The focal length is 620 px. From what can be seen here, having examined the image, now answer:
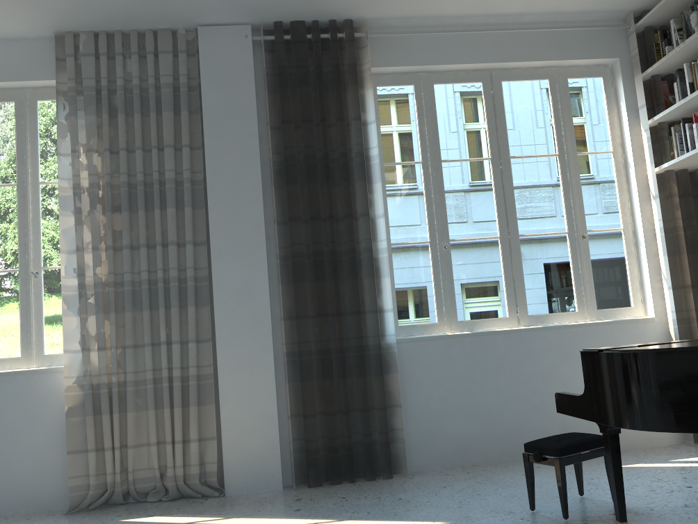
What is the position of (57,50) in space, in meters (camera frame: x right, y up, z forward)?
(-2.05, 1.48, 4.34)

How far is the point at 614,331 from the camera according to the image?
4.50 m

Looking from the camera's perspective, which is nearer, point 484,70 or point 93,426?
point 93,426

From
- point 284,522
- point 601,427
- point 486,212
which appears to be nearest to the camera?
point 601,427

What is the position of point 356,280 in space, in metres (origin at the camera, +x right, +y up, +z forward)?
(0.05, -0.12, 4.23)

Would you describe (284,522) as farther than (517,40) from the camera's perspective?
No

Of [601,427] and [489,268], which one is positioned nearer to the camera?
[601,427]

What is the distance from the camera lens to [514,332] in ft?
14.5

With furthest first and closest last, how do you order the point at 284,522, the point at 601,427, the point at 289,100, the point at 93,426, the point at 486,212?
1. the point at 486,212
2. the point at 289,100
3. the point at 93,426
4. the point at 284,522
5. the point at 601,427

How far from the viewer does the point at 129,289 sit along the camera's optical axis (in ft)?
13.5

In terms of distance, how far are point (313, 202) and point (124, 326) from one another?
1532 mm

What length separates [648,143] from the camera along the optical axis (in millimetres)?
4597

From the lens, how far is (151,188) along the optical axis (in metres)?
4.27

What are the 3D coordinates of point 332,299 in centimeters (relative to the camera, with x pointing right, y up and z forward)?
(-11, -26, 428)

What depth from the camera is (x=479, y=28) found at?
4.71 meters

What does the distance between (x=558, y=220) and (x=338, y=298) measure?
5.96 ft

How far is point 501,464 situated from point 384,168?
226 cm

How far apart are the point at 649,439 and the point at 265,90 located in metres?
3.71

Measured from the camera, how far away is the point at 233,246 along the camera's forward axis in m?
4.19

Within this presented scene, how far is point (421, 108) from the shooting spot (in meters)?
4.68

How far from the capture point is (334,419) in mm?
4089

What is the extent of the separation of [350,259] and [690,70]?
107 inches

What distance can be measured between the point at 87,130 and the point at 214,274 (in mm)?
1323
